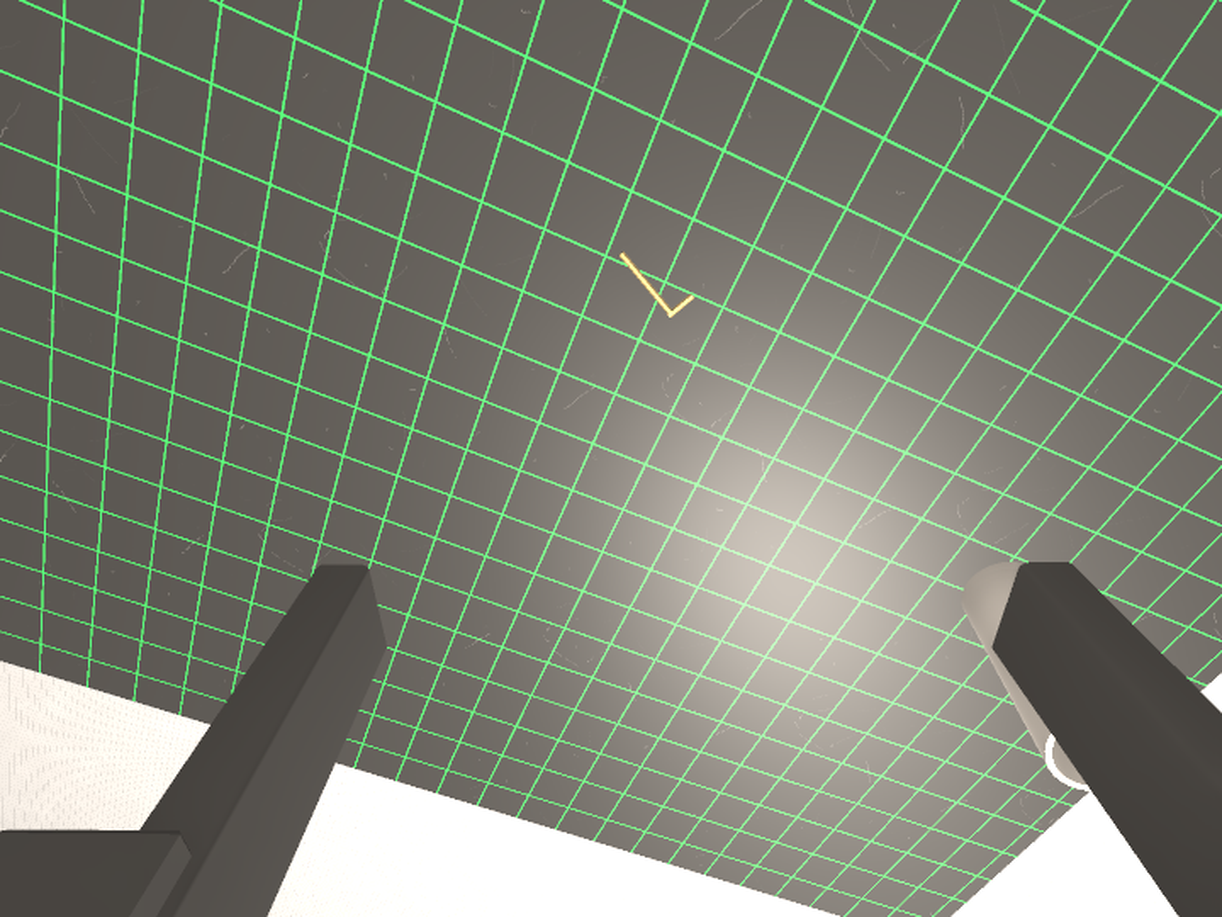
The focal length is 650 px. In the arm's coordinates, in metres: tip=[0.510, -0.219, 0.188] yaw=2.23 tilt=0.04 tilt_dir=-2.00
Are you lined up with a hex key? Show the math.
Hex key: at (652, 291)
Where the gripper would land: (653, 296)
Gap right in the image ≈ -0.001 m
Gap up in the image ≈ 0.003 m
Image right, in the arm's axes = (cos(yaw), sin(yaw)) = (cos(2.23), sin(2.23)) = (-0.612, 0.790)
Image up, in the arm's axes = (-sin(yaw), cos(yaw)) = (-0.790, -0.612)
Move = gap right · image right + gap up · image up = -0.001 · (-0.612, 0.790) + 0.003 · (-0.790, -0.612) = (-0.002, -0.003) m
Target = tip + move = (0.510, -0.219) + (-0.002, -0.003) = (0.508, -0.222) m
Distance to move = √((-0.002)² + (-0.003)²) = 0.004 m
Lined up (within 0.02 m)? 0.004 < 0.02, so yes
